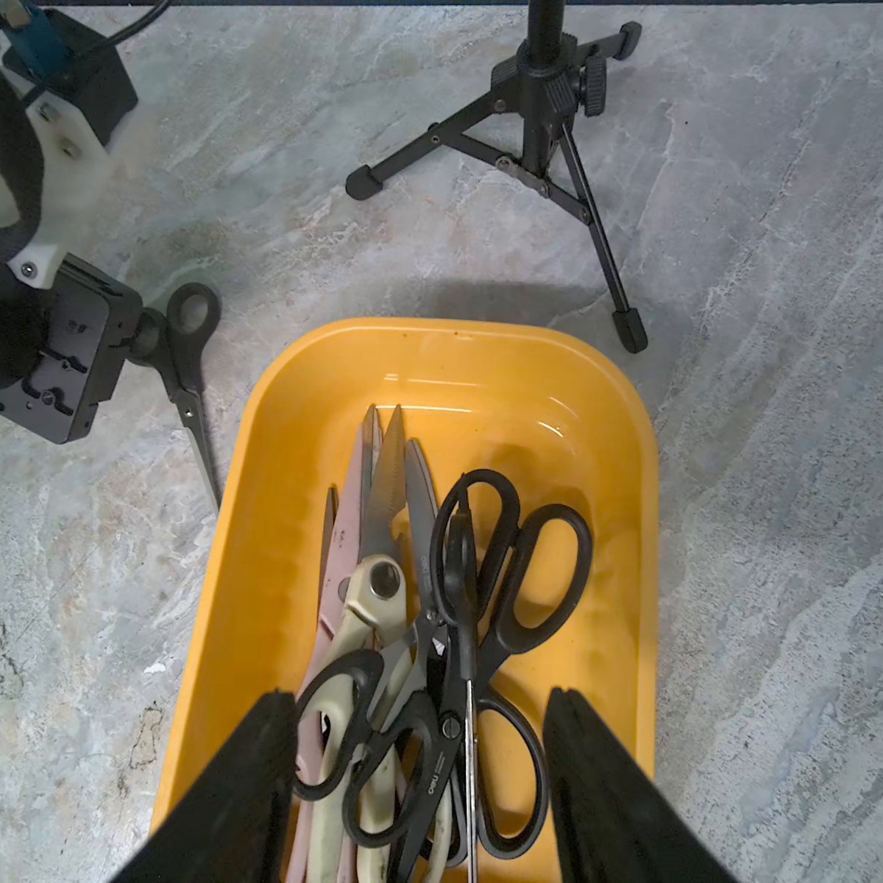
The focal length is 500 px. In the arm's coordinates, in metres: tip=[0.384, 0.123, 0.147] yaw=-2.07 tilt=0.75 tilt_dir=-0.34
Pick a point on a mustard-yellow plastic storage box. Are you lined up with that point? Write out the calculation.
Mustard-yellow plastic storage box: at (258, 428)
Spot straight below the gripper: (453, 646)
Error right in the picture ≈ -0.079 m
Error up in the picture ≈ 0.082 m
Picture right, in the arm's axes = (cos(yaw), sin(yaw)) = (cos(-2.07), sin(-2.07)) = (-0.479, -0.878)
Picture up, in the arm's axes = (-sin(yaw), cos(yaw)) = (0.878, -0.479)
Move = error right × picture right + error up × picture up = -0.079 × (-0.479, -0.878) + 0.082 × (0.878, -0.479) = (0.110, 0.030) m
New position = tip + move = (0.384, 0.123) + (0.110, 0.030) = (0.494, 0.153) m
Distance to move = √(0.110² + 0.030²) = 0.114 m
Lined up (within 0.02 m)? 0.114 ≥ 0.02, so no
